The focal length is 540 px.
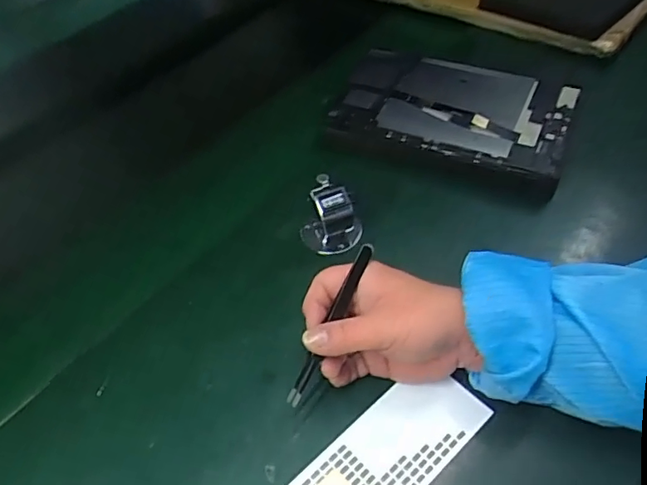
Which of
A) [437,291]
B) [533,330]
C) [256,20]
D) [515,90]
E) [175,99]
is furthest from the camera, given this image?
[256,20]

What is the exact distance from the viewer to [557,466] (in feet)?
1.163

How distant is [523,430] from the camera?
368 millimetres

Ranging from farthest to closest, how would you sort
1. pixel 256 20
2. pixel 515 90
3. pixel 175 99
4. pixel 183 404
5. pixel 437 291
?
1. pixel 256 20
2. pixel 175 99
3. pixel 515 90
4. pixel 183 404
5. pixel 437 291

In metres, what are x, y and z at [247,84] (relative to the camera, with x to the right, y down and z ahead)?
(-0.137, -0.284, 0.974)

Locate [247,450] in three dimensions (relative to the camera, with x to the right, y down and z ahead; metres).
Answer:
(-0.053, 0.145, 0.379)

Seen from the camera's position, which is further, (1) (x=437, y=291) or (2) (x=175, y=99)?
(2) (x=175, y=99)

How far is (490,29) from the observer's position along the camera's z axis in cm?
63.1

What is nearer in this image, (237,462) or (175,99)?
(237,462)

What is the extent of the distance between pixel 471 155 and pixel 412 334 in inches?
8.77

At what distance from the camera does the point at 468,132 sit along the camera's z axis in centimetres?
52.5

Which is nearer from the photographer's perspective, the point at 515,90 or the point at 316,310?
the point at 316,310

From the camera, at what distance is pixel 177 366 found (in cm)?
42.9

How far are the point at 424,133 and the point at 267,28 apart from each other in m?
0.484

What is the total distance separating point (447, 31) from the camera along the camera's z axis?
67.5 cm

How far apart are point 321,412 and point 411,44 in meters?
0.523

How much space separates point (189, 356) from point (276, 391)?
0.274ft

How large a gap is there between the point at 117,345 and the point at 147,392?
2.47 inches

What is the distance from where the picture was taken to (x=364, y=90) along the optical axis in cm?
58.5

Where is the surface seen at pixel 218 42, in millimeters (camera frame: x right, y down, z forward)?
(-187, -358, 973)

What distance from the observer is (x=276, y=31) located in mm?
891

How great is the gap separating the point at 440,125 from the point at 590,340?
27.0cm

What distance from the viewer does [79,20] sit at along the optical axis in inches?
40.49
